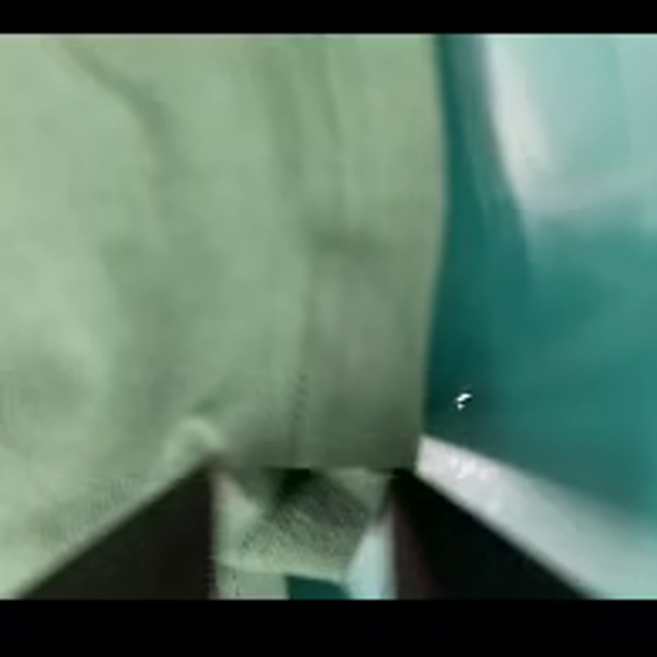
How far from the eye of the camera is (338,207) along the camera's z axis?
138mm

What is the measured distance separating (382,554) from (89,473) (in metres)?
0.072

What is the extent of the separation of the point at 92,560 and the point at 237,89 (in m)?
0.084

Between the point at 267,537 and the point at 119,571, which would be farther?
the point at 267,537

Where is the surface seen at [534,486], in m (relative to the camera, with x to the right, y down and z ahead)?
(0.040, 0.031, 0.155)

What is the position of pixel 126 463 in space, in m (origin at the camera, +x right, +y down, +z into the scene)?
(-0.047, 0.031, 0.176)

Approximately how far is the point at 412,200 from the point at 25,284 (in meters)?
0.092

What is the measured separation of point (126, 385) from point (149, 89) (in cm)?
6.4

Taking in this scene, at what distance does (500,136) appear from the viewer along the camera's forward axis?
0.426 feet

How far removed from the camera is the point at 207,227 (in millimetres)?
149

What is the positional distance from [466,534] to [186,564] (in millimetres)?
48

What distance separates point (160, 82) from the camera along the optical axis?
5.62 inches

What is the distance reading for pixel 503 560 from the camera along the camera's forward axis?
0.116 meters

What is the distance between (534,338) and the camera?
0.455 feet

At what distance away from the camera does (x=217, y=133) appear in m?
0.141

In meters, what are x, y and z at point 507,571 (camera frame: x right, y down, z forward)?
(0.026, 0.035, 0.113)

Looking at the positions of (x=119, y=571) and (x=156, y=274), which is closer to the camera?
(x=119, y=571)

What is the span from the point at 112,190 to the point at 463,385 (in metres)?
0.079

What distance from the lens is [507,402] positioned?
146mm

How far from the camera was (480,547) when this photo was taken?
0.121 metres

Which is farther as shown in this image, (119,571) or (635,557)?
(635,557)
